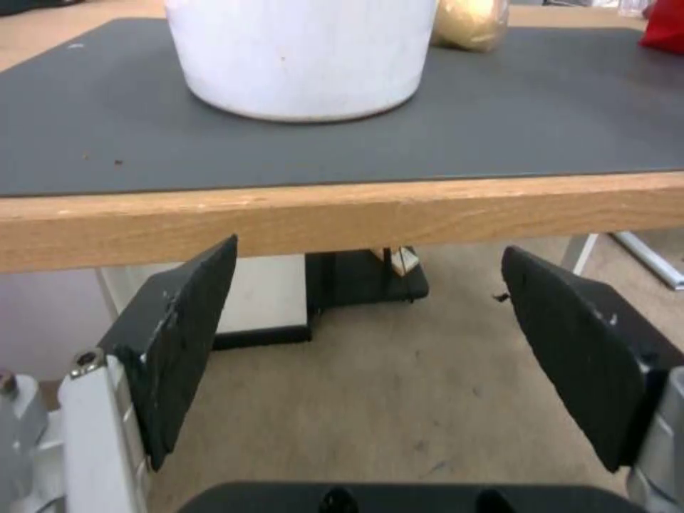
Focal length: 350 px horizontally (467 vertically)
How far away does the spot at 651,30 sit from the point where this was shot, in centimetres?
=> Roughly 46.0 cm.
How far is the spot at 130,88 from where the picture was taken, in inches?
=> 10.7 in, roughly.
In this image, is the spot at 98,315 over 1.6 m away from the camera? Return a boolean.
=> false
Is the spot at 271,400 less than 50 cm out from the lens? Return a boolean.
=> false
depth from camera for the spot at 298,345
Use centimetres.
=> Roughly 111.5 cm from the viewpoint.
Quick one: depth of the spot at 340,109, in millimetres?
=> 228 mm, roughly.
